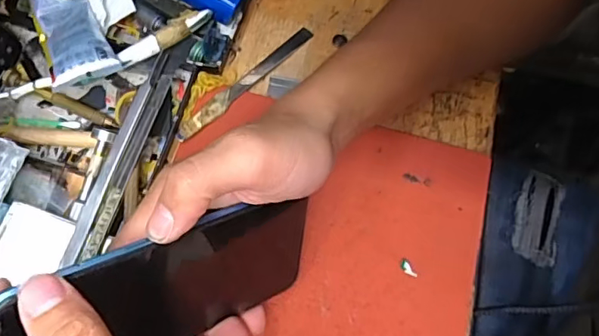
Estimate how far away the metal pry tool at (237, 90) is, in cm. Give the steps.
Edge pixels: (179, 138), (308, 29)
Actual size parallel to the image plane ≈ 12.3 cm
Size in the image = √((308 - 179)² + (138 - 29)²) = 169 px
Focal length ≈ 520 px
Depth = focal length × actual size / size in the image = 520 × 12.3 / 169 = 37.8 cm
